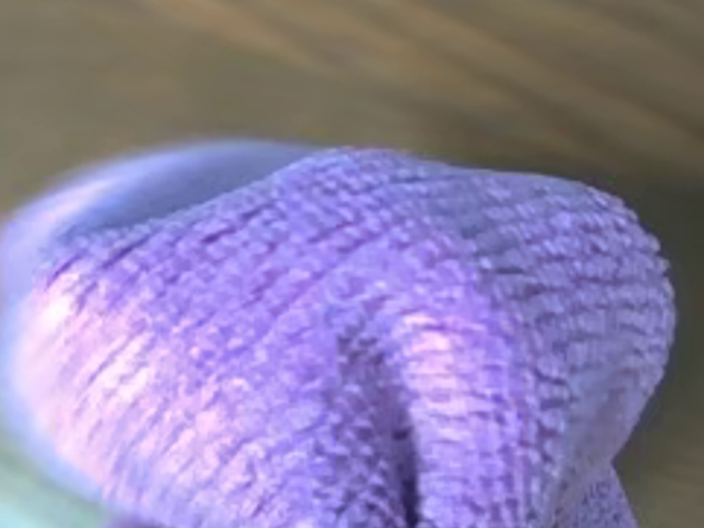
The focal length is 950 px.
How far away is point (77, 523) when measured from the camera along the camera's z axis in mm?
288

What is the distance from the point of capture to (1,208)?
12.26 inches

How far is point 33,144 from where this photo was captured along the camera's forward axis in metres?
0.316

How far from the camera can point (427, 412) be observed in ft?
0.266

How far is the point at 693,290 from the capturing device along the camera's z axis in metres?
0.292

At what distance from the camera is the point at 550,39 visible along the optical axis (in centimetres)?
31.4

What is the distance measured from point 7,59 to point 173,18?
5.6 centimetres

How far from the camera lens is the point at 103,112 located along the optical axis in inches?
12.47

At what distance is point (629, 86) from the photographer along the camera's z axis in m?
0.309

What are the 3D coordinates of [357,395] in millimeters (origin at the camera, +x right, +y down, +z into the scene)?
(1, 12, 84)

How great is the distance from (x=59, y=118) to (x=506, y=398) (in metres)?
0.267

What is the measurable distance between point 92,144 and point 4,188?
0.101ft

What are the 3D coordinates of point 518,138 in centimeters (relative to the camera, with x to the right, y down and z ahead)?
(5.5, -4.1, 30.7)

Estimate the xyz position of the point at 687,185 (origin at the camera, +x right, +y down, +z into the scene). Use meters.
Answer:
(0.109, -0.026, 0.300)

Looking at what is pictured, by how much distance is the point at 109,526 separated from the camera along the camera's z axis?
0.287 metres
